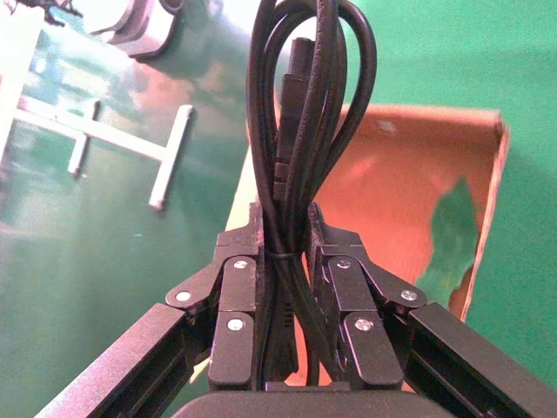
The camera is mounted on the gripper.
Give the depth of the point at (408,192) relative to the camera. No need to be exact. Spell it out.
Three hundred nine millimetres.
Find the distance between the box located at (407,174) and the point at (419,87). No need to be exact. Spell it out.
Seventy-three millimetres.
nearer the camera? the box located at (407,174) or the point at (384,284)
The point at (384,284).
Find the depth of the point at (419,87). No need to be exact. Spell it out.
Three hundred fifteen millimetres.
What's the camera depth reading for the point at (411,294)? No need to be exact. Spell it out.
One hundred eight millimetres.
